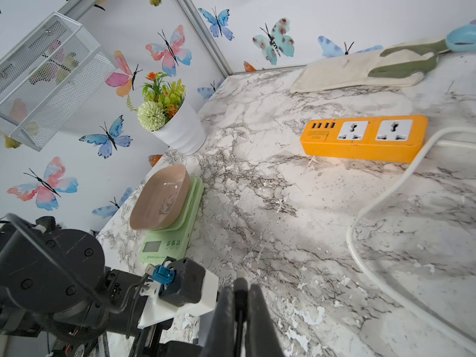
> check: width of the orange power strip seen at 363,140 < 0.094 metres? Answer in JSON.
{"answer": true}
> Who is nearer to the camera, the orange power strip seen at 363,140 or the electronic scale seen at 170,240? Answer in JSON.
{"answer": "orange power strip"}
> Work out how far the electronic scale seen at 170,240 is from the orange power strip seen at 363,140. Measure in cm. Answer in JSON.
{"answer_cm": 36.8}
